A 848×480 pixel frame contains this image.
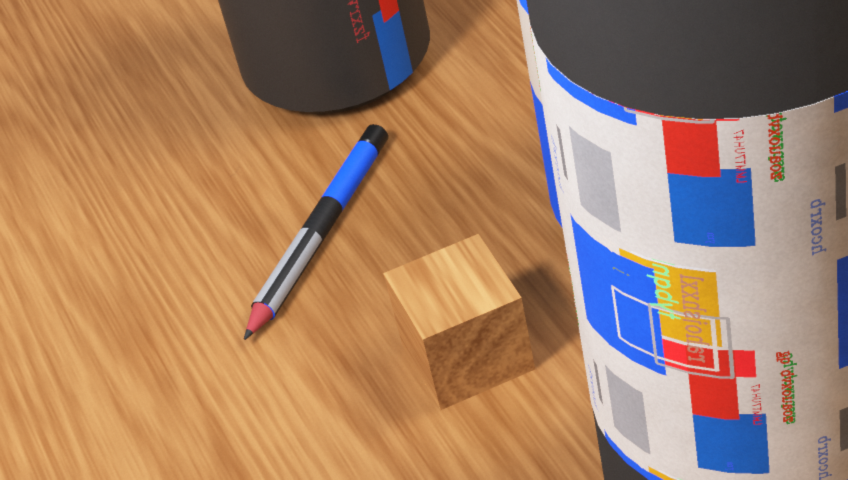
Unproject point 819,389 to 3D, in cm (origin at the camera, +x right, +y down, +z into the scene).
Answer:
(7.9, 3.0, 36.1)

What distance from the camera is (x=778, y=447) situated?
0.371 meters

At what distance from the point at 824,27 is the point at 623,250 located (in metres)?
0.066

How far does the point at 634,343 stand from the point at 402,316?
11.9 cm

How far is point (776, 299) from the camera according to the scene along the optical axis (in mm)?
341

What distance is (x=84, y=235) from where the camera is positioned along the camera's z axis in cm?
55.0

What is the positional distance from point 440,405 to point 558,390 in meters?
0.031

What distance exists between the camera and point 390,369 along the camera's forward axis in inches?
19.21

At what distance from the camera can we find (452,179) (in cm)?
53.9

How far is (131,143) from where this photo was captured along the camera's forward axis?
0.578 meters

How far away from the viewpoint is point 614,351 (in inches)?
14.70

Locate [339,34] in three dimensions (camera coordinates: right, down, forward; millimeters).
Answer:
(-26, -62, 544)

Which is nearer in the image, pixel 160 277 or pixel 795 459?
pixel 795 459

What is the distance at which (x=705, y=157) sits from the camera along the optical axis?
318mm

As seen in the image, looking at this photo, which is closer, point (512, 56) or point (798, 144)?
point (798, 144)

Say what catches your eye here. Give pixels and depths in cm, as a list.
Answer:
- pen [316,228]: 52.4 cm

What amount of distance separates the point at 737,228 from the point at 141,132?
29.5 cm

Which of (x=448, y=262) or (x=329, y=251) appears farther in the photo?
(x=329, y=251)
